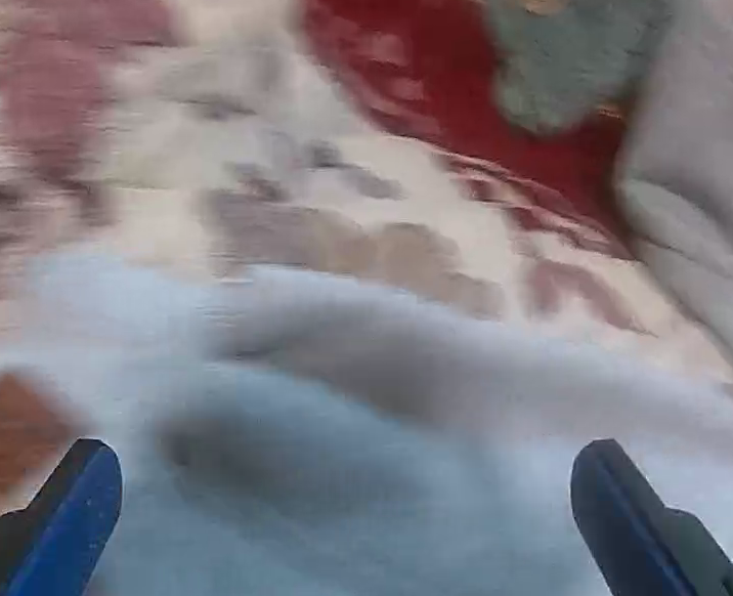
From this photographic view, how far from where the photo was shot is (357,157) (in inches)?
13.10

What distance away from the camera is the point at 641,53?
1.197 feet

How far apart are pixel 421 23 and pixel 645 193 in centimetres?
18.0

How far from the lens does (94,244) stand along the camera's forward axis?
0.736ft

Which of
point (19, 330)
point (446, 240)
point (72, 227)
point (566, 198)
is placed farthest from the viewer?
point (566, 198)

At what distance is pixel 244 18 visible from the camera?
296mm

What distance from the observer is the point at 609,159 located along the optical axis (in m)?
0.395

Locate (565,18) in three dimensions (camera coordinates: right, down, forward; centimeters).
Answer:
(13.2, -18.1, 36.8)

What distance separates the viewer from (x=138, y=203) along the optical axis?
0.798ft

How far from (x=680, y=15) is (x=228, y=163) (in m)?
0.270

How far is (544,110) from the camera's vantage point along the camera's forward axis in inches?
14.92

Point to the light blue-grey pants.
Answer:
(403, 555)

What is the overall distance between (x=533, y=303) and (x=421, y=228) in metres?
0.066

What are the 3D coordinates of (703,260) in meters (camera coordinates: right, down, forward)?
(0.202, -0.020, 0.337)

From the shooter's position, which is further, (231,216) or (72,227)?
(231,216)

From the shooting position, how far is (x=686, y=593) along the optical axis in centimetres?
7.1

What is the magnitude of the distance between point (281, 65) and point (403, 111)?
0.282 feet

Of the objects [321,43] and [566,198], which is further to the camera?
[566,198]
